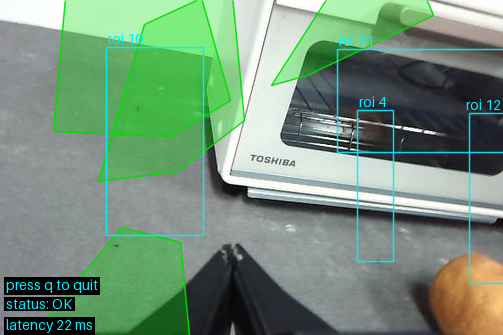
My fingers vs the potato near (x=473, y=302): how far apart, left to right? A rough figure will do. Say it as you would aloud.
right by sixteen centimetres
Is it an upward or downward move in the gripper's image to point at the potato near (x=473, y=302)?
down
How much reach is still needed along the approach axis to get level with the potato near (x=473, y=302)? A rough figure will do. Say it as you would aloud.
eleven centimetres
